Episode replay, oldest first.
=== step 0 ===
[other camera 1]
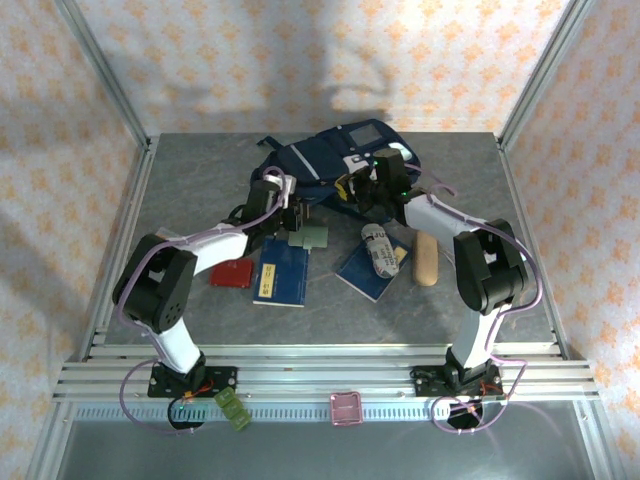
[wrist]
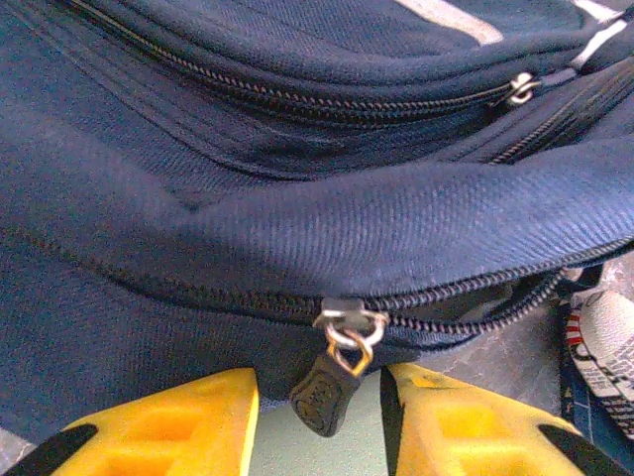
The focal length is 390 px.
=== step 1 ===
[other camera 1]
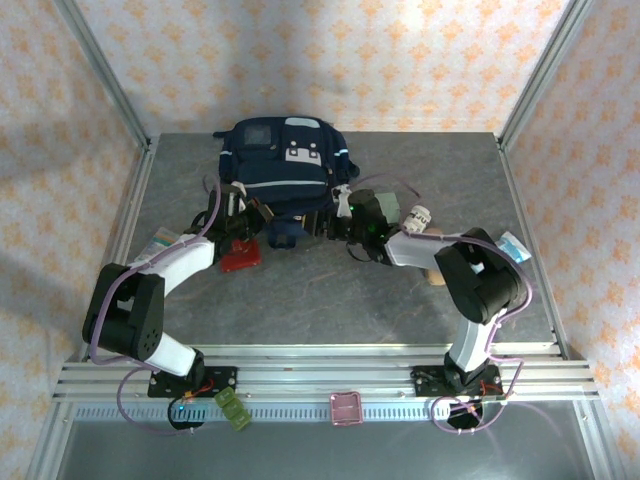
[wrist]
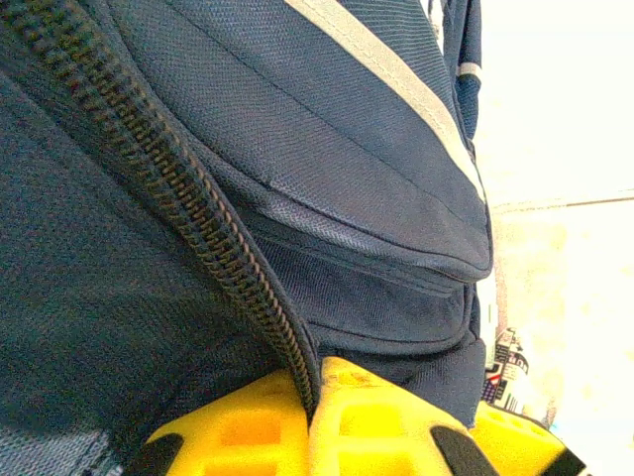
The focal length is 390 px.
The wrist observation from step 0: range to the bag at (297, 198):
2.5 inches
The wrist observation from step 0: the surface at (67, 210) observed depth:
2.7 inches
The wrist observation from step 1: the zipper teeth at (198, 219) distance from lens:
2.2 inches
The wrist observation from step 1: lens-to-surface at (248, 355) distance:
3.1 inches
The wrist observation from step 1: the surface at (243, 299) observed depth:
2.4 inches
